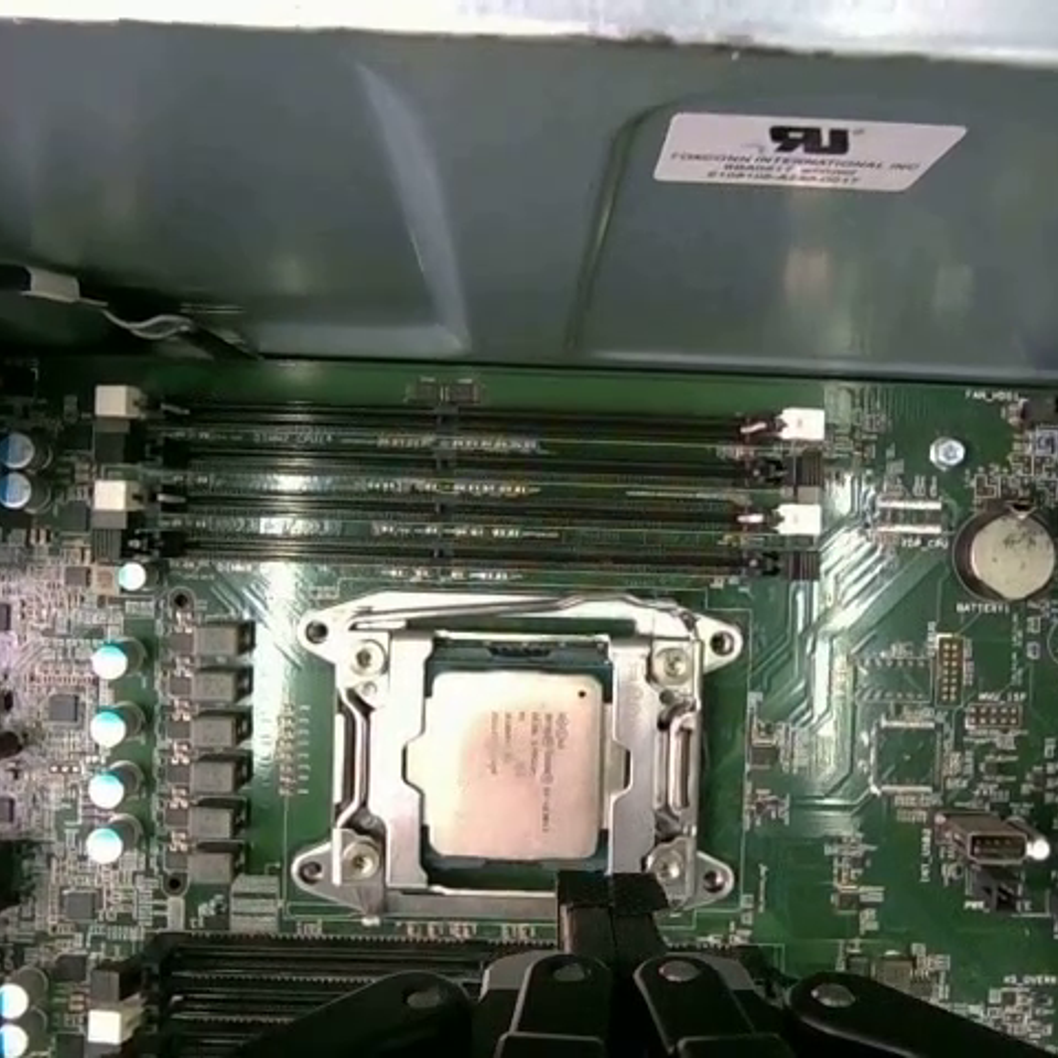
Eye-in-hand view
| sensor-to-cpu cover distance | 20.1 cm |
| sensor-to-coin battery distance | 20.0 cm |
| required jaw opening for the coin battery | 2.4 cm |
